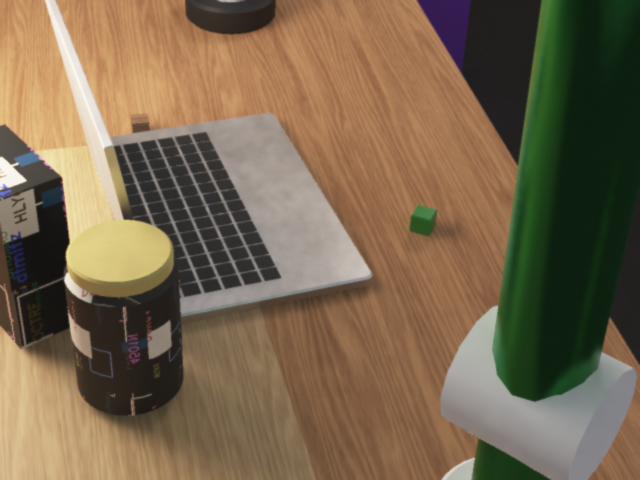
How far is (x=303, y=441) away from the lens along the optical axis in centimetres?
91.6

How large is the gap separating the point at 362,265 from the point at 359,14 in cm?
55.5

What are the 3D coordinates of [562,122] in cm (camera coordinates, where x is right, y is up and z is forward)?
(12.4, 6.0, 58.6)

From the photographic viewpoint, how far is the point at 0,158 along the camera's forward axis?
93.9 cm

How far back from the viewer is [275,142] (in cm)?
124.5

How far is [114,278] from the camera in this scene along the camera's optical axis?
0.849 m

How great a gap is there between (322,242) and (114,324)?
0.295 m

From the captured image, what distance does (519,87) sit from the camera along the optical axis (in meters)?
2.867

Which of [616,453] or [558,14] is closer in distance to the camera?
[558,14]

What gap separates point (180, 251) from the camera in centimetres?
108.5

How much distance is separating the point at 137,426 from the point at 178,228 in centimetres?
25.0

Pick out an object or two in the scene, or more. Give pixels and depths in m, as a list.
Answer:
- jar [125,317]: 0.861 m
- laptop [221,204]: 1.148 m

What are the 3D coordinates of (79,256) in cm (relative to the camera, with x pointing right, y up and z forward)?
(-18.2, -1.2, 86.8)

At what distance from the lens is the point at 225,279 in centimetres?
105.4

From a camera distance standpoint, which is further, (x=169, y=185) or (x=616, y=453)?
(x=169, y=185)

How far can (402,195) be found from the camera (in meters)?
1.198

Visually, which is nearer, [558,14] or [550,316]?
[558,14]

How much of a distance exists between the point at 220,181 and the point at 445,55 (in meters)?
0.411
